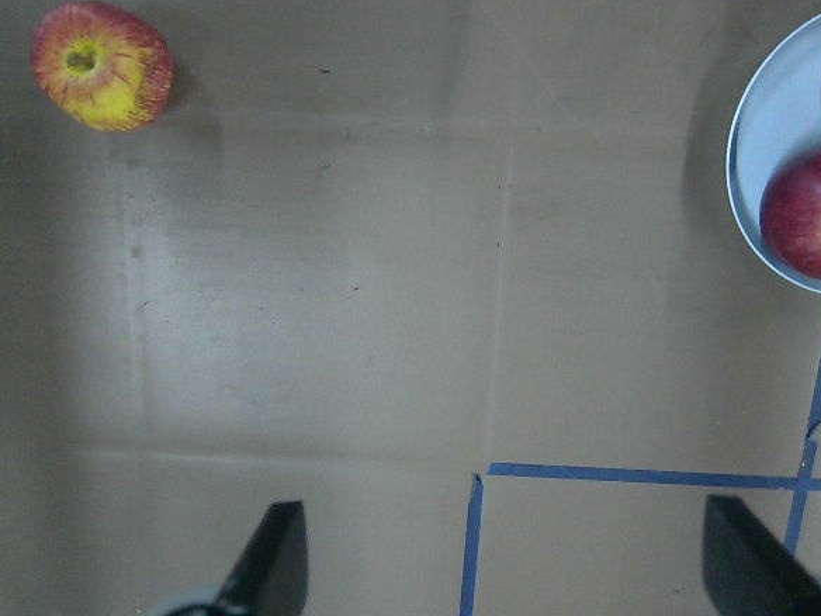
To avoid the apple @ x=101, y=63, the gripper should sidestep right.
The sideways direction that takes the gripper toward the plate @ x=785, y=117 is right.
